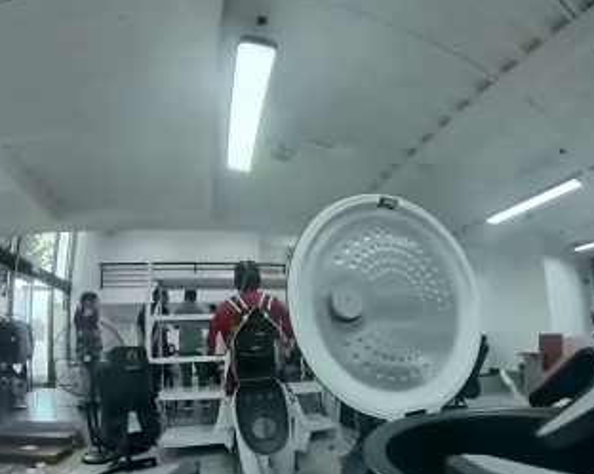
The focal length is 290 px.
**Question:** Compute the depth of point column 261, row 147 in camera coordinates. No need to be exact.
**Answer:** The range from the camera to point column 261, row 147 is 2.81 metres.

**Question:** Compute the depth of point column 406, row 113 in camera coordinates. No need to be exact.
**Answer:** The range from the camera to point column 406, row 113 is 2.38 metres.

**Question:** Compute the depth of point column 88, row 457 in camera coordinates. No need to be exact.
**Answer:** The range from the camera to point column 88, row 457 is 1.97 metres.

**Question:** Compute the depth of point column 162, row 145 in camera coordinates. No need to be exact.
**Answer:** The range from the camera to point column 162, row 145 is 2.59 metres.

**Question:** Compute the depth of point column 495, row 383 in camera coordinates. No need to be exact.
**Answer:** The range from the camera to point column 495, row 383 is 3.73 metres.

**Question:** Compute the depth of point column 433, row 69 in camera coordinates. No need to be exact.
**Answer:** The range from the camera to point column 433, row 69 is 1.94 metres.

